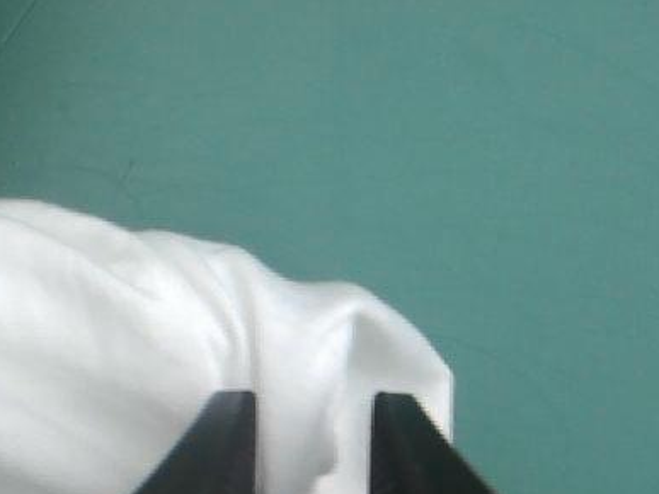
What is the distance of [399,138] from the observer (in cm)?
21.9

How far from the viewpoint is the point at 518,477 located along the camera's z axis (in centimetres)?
21.9

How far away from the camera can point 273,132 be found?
0.214m

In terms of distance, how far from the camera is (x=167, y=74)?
21.0 cm

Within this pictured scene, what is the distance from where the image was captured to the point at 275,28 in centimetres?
21.5

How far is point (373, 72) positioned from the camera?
8.63 inches

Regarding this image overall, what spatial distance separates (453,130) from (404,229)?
3.0 cm

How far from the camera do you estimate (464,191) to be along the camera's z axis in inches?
8.71

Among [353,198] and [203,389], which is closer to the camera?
[203,389]

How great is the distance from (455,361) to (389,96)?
71mm

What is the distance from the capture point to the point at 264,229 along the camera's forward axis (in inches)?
8.33

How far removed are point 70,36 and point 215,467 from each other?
14.5cm

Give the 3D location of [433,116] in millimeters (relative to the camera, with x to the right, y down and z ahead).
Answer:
(27, -34, 221)

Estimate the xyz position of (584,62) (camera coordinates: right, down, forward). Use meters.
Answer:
(0.069, -0.050, 0.230)

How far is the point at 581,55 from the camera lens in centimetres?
23.0

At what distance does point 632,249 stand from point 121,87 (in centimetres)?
14.0

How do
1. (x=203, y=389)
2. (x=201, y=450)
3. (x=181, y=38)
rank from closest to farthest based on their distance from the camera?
(x=201, y=450) < (x=203, y=389) < (x=181, y=38)

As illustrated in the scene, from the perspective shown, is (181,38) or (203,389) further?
(181,38)

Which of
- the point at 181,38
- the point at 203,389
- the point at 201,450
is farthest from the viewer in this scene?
the point at 181,38

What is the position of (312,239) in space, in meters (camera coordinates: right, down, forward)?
(-0.004, -0.002, 0.214)

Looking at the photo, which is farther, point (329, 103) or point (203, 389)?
point (329, 103)

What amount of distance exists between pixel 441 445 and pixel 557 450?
130 mm
